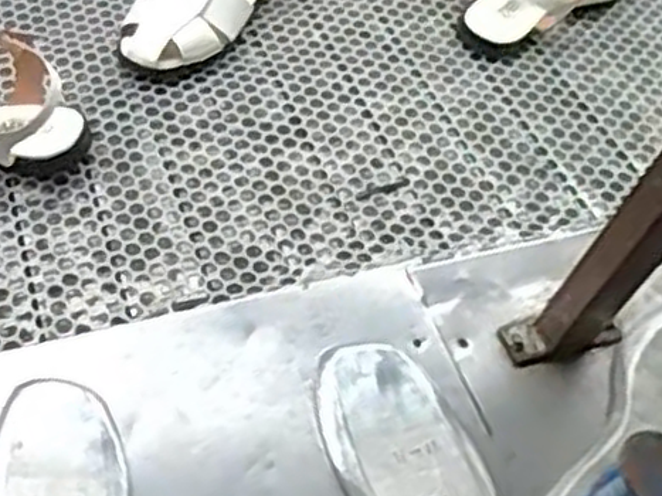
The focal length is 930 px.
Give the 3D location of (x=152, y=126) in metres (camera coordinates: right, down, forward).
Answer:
(-0.156, -0.106, 0.808)

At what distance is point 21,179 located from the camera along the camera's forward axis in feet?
2.46

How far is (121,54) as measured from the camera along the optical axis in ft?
2.75

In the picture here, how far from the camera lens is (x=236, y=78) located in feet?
2.82

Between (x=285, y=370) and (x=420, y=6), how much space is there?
1.561 ft

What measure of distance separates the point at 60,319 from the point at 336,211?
0.25 metres

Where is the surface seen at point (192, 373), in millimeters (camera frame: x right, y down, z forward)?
(-97, 86, 655)

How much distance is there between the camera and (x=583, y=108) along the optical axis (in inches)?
36.52

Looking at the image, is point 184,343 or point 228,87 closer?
point 184,343

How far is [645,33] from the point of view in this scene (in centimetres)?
101.9

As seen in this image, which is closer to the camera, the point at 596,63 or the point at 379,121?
the point at 379,121

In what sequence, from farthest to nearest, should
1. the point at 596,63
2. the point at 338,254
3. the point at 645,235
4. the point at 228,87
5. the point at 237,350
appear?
the point at 596,63
the point at 228,87
the point at 338,254
the point at 237,350
the point at 645,235

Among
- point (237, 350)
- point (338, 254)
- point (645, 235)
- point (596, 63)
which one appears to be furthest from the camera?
point (596, 63)

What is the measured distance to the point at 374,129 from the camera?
86.7cm

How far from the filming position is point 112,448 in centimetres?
60.5

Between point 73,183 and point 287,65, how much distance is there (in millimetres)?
245

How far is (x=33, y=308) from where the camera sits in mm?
688

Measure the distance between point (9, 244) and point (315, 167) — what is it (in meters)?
0.27

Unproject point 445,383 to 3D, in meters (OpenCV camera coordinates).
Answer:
(0.076, 0.092, 0.695)

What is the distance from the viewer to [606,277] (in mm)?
653

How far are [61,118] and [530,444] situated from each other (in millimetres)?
424

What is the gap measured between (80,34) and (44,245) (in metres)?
0.25
